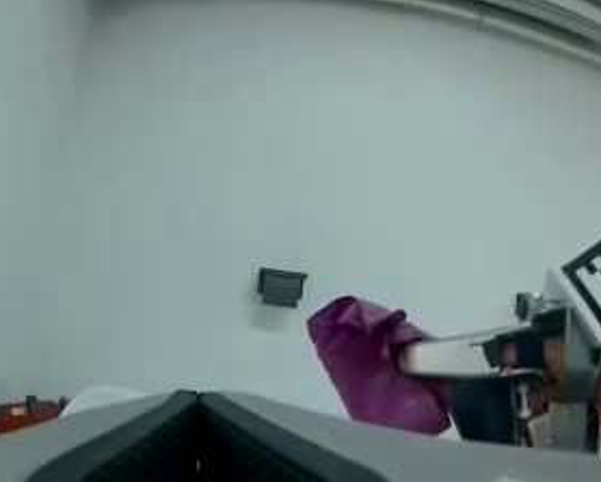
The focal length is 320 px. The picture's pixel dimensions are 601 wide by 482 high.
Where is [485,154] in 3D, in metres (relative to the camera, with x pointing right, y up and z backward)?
(0.886, 0.392, -1.518)

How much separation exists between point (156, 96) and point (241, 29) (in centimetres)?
56.2

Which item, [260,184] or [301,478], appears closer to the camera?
[301,478]

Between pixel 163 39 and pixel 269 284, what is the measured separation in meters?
1.350

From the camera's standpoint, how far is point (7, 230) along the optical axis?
3.114 ft

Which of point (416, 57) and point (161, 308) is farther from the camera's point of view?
point (416, 57)

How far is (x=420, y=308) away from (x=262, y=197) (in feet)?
2.611

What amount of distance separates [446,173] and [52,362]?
1.975 meters

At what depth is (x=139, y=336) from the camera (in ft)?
3.994

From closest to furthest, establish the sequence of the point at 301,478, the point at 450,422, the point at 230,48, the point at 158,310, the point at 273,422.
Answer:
the point at 301,478 < the point at 273,422 < the point at 450,422 < the point at 158,310 < the point at 230,48

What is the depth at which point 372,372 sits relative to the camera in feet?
0.854

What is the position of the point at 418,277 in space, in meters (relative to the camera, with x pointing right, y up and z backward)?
(0.491, -0.150, -1.392)

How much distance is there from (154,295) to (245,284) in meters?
0.387

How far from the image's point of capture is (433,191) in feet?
4.771

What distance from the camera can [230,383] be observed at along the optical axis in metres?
1.241

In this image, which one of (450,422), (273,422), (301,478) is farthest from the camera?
(450,422)

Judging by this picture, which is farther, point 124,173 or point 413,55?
point 413,55

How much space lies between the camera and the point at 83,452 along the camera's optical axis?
0.057m

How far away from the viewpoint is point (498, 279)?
4.724ft

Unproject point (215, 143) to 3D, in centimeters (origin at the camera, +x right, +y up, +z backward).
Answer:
(-36.1, 43.4, -136.6)

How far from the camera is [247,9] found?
1.494 m

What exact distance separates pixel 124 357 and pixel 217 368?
40.7 cm

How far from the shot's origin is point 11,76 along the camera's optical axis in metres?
0.843
